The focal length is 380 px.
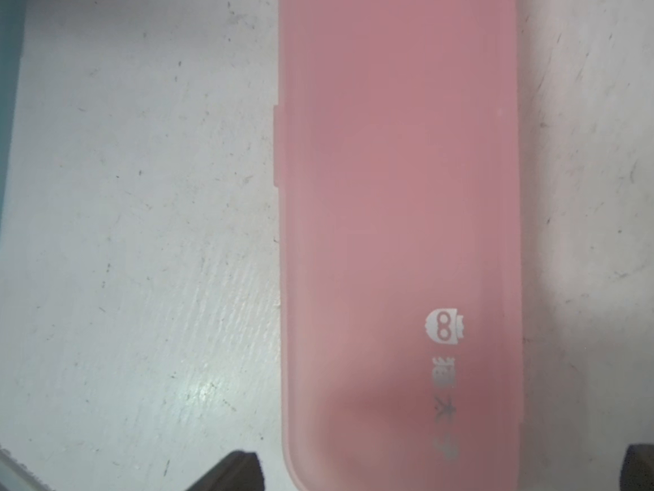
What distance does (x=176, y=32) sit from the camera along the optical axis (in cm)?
16.6

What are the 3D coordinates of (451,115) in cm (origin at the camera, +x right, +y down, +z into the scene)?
(3.9, -3.7, 11.1)

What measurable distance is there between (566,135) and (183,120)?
0.14 m

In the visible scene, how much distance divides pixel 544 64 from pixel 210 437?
16.8 centimetres

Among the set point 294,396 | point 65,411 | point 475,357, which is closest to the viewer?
point 475,357

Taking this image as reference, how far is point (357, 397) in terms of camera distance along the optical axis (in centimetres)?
12.0

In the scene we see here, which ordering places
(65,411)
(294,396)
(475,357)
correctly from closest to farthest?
(475,357) < (294,396) < (65,411)

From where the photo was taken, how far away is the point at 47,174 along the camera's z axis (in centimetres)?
19.8

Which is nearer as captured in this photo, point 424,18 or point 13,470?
point 424,18

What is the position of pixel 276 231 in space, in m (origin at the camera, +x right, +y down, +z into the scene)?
(-0.016, -0.005, 0.143)

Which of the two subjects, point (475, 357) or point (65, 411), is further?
point (65, 411)

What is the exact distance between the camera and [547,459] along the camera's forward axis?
0.10m

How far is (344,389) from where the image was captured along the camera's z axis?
122mm

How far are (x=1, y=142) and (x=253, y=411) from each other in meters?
0.17

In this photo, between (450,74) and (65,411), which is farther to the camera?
(65,411)

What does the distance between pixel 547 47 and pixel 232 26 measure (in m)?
0.11

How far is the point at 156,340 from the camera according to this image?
0.17m

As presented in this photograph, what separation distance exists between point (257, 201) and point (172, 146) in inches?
1.78

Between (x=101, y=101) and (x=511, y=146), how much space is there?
170mm

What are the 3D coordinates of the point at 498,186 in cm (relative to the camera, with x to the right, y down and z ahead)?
(5.2, -1.6, 10.6)

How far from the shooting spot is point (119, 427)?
0.580ft

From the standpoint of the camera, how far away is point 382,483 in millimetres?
116

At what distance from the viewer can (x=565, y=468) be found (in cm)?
9.8
